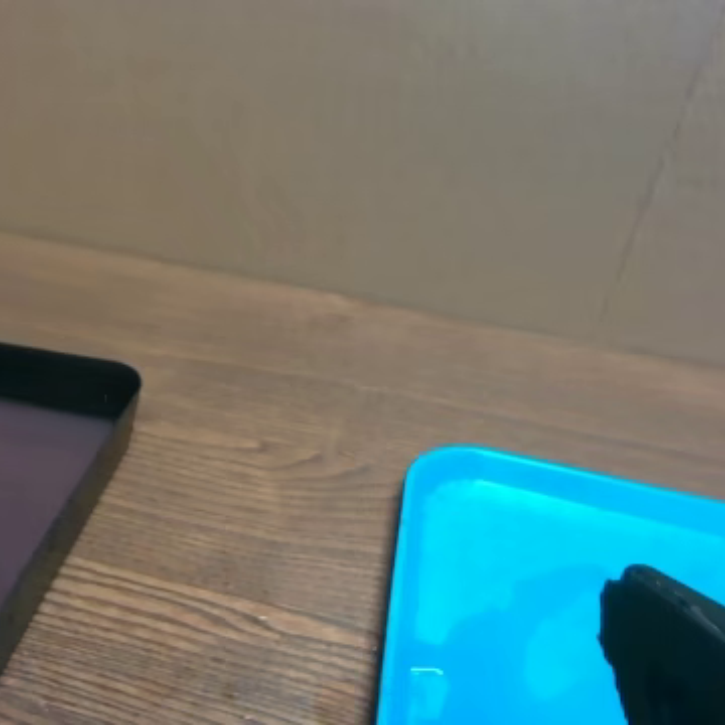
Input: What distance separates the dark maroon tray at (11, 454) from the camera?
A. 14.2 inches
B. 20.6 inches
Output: A
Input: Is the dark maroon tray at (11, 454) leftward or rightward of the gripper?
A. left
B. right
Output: A
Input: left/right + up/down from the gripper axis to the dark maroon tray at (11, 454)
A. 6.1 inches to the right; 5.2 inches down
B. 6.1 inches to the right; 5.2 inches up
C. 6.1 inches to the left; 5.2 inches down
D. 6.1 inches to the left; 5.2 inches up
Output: C
